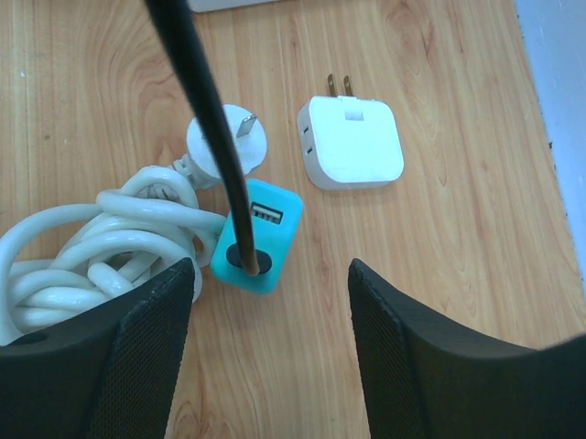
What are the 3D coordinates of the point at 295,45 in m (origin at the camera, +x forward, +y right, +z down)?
(0.252, 0.001, -0.112)

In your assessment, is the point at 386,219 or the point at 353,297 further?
the point at 386,219

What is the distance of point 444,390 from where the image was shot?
0.199 feet

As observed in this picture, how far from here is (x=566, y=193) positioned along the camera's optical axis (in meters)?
0.373

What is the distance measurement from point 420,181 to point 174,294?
208 millimetres

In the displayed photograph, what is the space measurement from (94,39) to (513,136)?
0.328m

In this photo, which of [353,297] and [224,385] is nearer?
[353,297]

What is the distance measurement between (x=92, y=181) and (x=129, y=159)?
0.066 feet

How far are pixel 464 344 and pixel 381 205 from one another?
190 mm

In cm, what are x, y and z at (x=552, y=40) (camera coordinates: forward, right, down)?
(39.1, 25.8, -17.8)

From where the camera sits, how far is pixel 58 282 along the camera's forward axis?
135 mm

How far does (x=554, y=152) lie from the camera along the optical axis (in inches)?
15.27

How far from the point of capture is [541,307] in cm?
31.3

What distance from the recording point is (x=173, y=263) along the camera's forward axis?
0.140 meters

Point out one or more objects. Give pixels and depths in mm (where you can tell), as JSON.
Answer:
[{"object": "black cable", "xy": [199, 100]}, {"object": "teal adapter", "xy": [276, 228], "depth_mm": 143}, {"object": "white square adapter", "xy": [352, 142], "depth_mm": 236}, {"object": "coiled white cord", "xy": [84, 246]}]

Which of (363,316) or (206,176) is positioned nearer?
(363,316)

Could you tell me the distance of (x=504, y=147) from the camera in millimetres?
335

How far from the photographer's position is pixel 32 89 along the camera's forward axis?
176 mm
